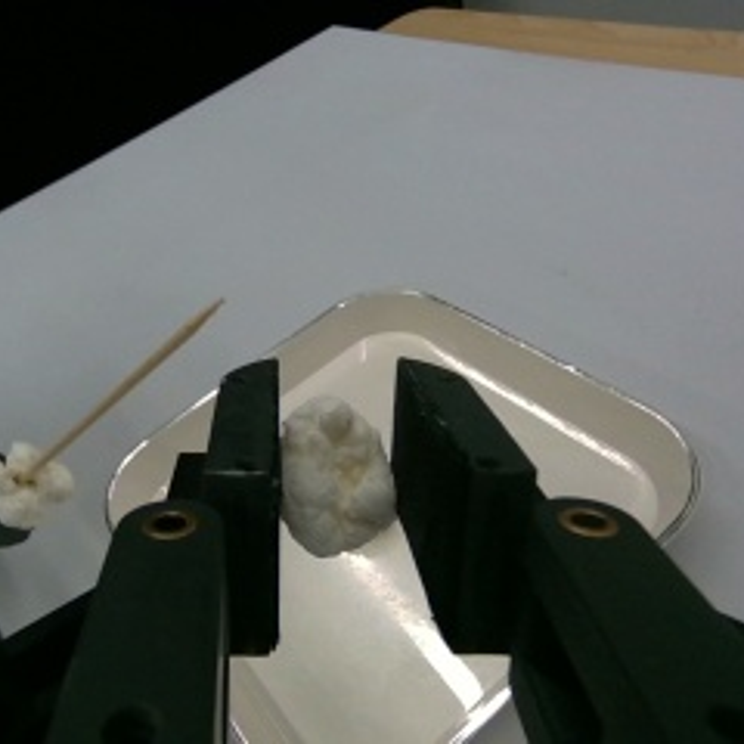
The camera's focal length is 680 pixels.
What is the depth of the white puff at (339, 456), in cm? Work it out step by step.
Real span ≈ 2.1 cm
Endpoints: (339, 401), (339, 550)
Span in pixels = 550 − 401 = 149 px
Depth = focal length × real span ÷ span in pixels = 680 × 2.1 ÷ 149 = 9.6 cm
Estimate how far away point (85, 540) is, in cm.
25.4
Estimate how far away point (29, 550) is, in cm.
25.9
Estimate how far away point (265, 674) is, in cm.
19.5
